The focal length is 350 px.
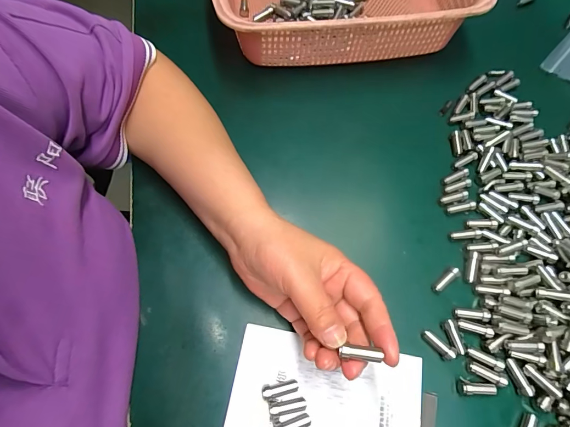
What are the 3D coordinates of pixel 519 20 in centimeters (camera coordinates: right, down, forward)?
(31.8, -26.3, 47.9)

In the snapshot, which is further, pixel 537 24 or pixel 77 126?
pixel 537 24

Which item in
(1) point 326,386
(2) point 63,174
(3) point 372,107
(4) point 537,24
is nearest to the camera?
(2) point 63,174

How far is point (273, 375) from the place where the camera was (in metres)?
0.273

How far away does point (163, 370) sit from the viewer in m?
0.273

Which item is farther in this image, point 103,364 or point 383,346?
point 103,364

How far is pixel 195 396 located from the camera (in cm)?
26.5

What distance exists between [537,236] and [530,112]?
15.1 cm

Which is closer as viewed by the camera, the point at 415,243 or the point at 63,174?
the point at 63,174

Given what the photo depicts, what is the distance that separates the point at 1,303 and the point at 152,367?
4.52 inches

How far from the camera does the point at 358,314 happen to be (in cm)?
25.1

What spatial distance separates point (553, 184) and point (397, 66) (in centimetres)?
21.3

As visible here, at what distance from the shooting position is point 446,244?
0.326m

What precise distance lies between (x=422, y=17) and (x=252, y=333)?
0.345 meters

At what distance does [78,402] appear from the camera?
0.228 m

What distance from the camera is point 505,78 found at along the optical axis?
409 millimetres

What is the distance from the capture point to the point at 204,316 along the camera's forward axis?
29.1 centimetres

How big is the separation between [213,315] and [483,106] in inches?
14.23

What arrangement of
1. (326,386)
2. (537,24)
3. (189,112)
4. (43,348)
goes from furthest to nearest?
(537,24), (189,112), (326,386), (43,348)

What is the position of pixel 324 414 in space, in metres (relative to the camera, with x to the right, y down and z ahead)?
(0.029, 0.148, 0.260)

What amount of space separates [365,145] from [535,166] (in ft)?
0.550

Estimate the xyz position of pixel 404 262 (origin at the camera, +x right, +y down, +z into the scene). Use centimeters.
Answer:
(10.9, 4.5, 32.0)

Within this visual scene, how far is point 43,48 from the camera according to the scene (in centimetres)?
23.0
